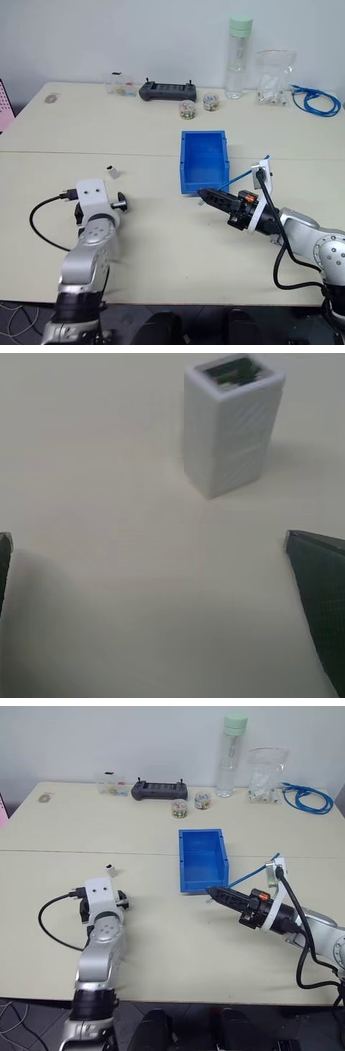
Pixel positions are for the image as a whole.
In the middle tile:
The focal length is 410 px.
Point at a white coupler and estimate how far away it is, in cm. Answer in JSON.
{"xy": [231, 425], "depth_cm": 9.6}
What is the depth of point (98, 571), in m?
0.103
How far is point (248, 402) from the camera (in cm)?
9.2
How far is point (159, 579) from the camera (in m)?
0.101
